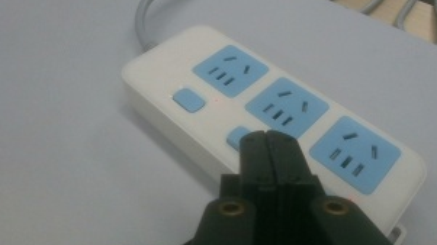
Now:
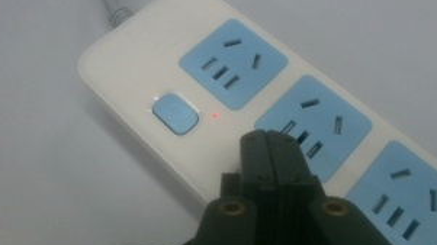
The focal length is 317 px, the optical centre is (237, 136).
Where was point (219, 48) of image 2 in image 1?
[221, 62]
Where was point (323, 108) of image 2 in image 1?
[293, 96]
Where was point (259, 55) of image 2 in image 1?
[248, 66]
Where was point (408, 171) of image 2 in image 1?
[356, 134]
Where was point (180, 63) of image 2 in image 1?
[193, 70]
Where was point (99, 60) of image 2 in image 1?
[136, 68]
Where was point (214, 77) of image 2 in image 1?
[216, 78]
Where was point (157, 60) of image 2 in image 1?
[177, 68]
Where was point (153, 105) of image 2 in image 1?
[173, 95]
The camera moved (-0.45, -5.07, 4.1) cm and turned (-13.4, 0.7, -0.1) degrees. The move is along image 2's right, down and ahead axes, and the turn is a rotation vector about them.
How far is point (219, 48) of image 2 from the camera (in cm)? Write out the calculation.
Match in image 1: (221, 62)
Lens distortion: small
Without the rotation = (221, 62) rotated by (13.4, -0.7, 0.1) degrees = (216, -22)
Parallax in y = -22 − 48 = -70 px
Pixels from centre = -22 − 136 = -158 px
Depth = (focal length × move down − pixels from centre × move ahead) / parallax = (317 × (-5.07) − (-158) × 4.1) / (-70) = (-1607.19 − (-647.8)) / (-70) = -959.39 / (-70) = 13.7 cm
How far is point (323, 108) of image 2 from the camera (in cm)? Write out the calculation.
Match in image 1: (293, 96)
Lens distortion: small
Without the rotation = (293, 96) rotated by (13.4, -0.7, 0.1) degrees = (292, 17)
Parallax in y = 17 − 108 = -91 px
Pixels from centre = 17 − 136 = -119 px
Depth = (focal length × move down − pixels from centre × move ahead) / parallax = (317 × (-5.07) − (-119) × 4.1) / (-91) = (-1607.19 − (-487.9)) / (-91) = -1119.29 / (-91) = 12.3 cm
